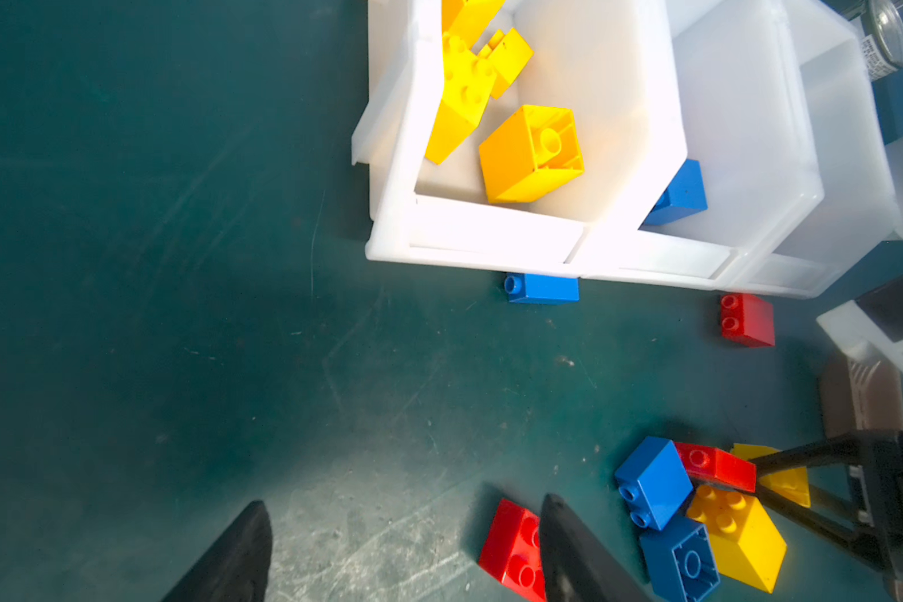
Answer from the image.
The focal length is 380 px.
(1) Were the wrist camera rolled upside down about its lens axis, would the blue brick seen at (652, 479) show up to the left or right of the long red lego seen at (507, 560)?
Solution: left
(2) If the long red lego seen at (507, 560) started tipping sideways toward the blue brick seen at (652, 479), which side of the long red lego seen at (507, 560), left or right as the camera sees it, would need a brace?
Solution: right
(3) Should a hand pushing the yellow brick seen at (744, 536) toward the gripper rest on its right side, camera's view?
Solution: yes
